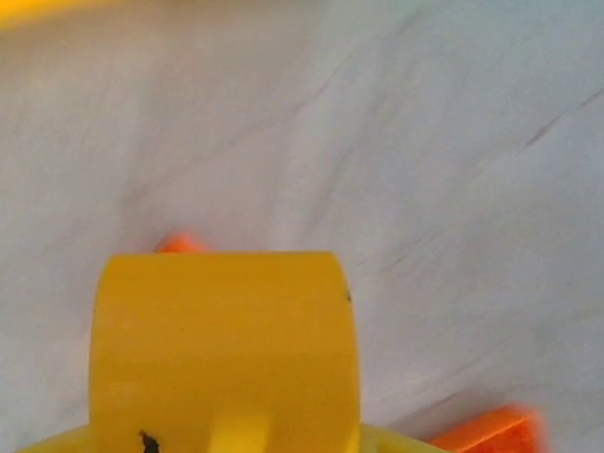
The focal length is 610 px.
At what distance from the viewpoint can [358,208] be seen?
0.181m

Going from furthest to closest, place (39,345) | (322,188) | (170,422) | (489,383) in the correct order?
(489,383), (322,188), (39,345), (170,422)

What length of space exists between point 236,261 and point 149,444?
0.026 meters

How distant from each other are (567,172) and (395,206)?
2.38 inches

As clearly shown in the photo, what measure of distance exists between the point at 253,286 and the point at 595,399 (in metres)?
0.177

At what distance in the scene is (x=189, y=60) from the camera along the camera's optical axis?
162 mm

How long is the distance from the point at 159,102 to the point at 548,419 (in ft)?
0.517

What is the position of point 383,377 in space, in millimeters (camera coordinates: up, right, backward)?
(-45, 24, -187)

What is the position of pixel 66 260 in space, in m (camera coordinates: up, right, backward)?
(-0.009, -0.062, -0.154)

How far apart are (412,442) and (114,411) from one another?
0.040 meters

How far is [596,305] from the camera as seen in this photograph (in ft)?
0.694

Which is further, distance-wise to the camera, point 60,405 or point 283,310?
point 60,405

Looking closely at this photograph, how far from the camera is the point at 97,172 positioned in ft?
0.511

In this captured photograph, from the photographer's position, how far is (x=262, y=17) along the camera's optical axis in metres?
0.169

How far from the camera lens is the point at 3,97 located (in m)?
0.147

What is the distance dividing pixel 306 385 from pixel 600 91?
177mm

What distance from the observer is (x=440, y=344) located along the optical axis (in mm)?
193

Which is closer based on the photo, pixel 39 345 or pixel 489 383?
pixel 39 345

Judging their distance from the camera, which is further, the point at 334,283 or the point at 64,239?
the point at 64,239

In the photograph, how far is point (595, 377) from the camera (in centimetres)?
21.3

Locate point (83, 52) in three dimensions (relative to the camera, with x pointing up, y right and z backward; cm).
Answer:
(4.5, -5.7, -15.3)

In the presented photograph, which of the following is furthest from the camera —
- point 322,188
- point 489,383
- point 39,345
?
point 489,383

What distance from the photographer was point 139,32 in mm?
158
